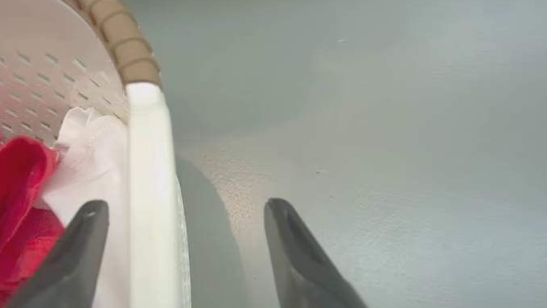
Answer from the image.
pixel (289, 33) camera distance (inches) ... 10.6
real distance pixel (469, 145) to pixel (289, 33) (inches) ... 4.9
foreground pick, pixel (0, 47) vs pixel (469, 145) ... pixel (0, 47)
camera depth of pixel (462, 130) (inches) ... 9.8
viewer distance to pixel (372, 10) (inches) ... 10.7
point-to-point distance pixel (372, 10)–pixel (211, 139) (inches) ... 5.0
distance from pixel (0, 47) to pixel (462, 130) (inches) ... 9.5
